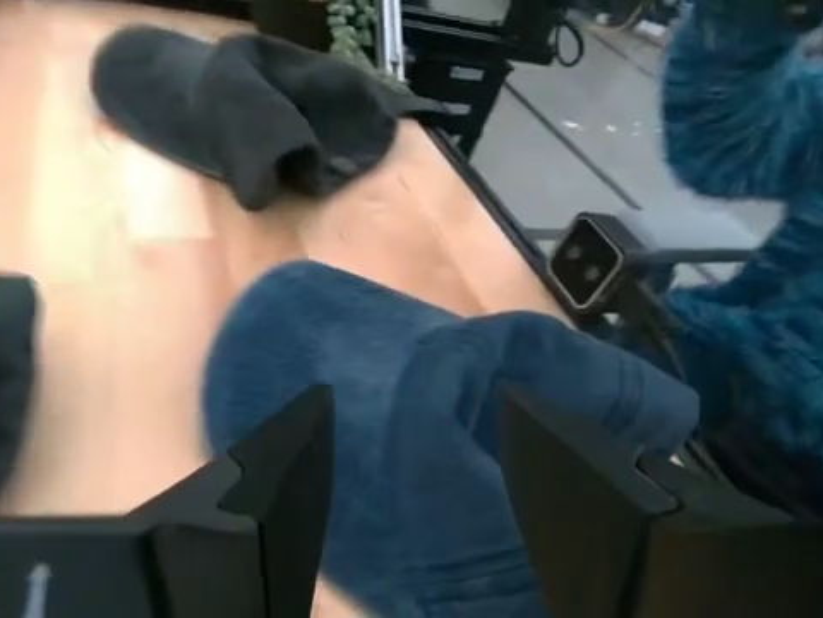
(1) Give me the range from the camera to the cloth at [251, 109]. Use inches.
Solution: Roughly 13.7 in
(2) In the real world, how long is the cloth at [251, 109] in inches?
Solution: Roughly 8.3 in
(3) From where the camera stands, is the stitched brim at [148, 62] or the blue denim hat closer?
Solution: The blue denim hat
